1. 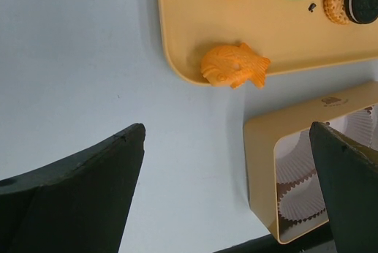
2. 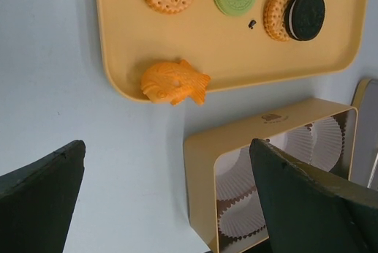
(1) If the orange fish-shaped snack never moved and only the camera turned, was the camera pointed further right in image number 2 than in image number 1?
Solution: yes
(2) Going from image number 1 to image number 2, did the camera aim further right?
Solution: yes
